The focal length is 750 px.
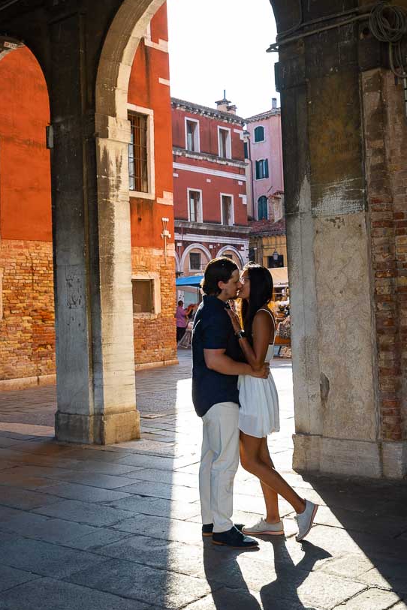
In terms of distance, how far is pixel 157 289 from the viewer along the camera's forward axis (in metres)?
18.3

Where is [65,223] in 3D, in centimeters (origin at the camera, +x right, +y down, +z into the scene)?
(-160, -95, 866)

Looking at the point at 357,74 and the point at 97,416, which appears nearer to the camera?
the point at 357,74

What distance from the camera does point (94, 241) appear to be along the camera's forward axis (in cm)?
843

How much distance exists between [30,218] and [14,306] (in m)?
1.91

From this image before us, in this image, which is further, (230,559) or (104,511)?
(104,511)

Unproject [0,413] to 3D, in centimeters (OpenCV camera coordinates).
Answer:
(-310, 165, 1151)

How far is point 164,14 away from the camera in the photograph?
19.0 meters

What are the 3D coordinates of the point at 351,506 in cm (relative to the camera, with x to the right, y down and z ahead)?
(105, 142, 542)

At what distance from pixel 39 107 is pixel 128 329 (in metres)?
8.94

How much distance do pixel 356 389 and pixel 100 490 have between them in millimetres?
2267

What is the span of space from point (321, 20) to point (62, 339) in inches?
178

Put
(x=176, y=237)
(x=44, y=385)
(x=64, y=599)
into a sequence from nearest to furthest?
(x=64, y=599)
(x=44, y=385)
(x=176, y=237)

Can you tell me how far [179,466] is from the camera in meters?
7.03

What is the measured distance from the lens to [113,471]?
22.7 feet

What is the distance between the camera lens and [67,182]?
340 inches

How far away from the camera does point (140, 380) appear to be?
15.6m

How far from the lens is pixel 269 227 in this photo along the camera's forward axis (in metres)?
44.9

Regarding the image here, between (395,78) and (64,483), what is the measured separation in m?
4.41

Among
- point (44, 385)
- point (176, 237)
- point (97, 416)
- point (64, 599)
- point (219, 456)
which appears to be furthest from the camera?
point (176, 237)

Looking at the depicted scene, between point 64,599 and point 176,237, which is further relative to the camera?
point 176,237

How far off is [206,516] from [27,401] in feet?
28.7

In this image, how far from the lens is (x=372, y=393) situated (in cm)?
623
